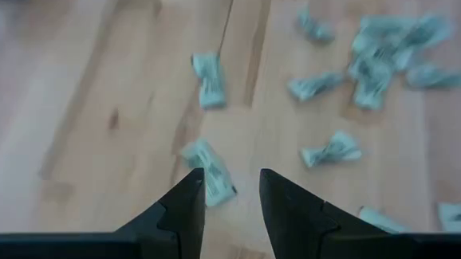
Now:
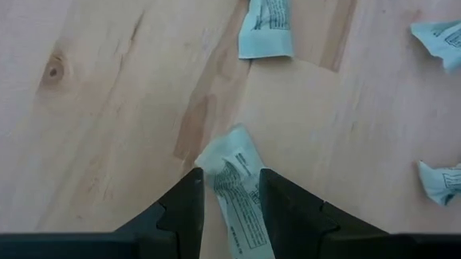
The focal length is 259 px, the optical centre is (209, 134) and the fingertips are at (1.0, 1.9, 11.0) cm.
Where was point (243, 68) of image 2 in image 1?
[202, 112]
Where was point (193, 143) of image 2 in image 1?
[179, 149]
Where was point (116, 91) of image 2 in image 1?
[142, 127]
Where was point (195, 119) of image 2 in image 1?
[180, 138]
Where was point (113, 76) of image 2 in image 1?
[141, 121]
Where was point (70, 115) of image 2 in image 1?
[122, 141]
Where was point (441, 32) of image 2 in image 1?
[302, 83]
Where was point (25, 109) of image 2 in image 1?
[101, 139]
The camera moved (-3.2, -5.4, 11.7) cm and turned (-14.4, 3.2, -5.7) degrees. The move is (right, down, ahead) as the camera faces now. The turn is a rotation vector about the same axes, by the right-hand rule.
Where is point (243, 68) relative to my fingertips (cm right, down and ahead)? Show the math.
Same point in image 1: (202, 112)
Lens distortion: small
With the camera's turn undone = (202, 112) rotated by (14.4, -3.2, 5.7) degrees = (192, 42)
Shift in x = 192 - 243 = -51 px
Pixels from centre = 192 - 209 = -17 px
Depth = (focal length * move right - pixels from centre * move ahead) / shift = (259 * (-3.2) - (-17) * 11.7) / (-51) = (-828.8 - (-198.9)) / (-51) = -629.9 / (-51) = 12.4 cm
Right of the camera = (x - centre x) * depth / focal length = (243 - 209) * 12.4 / 259 = 1.6 cm
Down from the camera = (y - centre y) * depth / focal length = (68 - 134) * 12.4 / 259 = -3.2 cm
Offset = (right, down, depth) - fingertips = (1.6, -3.2, 12.4) - (1.0, 1.9, 11.0) = (0.6, -5.1, 1.4) cm
Would closing now pinch that exact spot? no
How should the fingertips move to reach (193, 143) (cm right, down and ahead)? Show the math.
Same point in image 1: (179, 149)
Lens distortion: small
With the camera's turn undone = (179, 149) rotated by (14.4, -3.2, 5.7) degrees = (165, 79)
Shift in y = 79 - 143 = -64 px
Pixels from centre = 79 - 134 = -55 px
Depth = (focal length * move down - pixels from centre * move ahead) / shift = (259 * (-5.4) - (-55) * 11.7) / (-64) = (-1398.6 - (-643.5)) / (-64) = -755.1 / (-64) = 11.8 cm
Right of the camera = (x - centre x) * depth / focal length = (193 - 209) * 11.8 / 259 = -0.7 cm
Down from the camera = (y - centre y) * depth / focal length = (143 - 134) * 11.8 / 259 = 0.4 cm
Offset = (right, down, depth) - fingertips = (-0.7, 0.4, 11.8) - (1.0, 1.9, 11.0) = (-1.7, -1.5, 0.8) cm
Would closing now pinch that exact spot? maybe
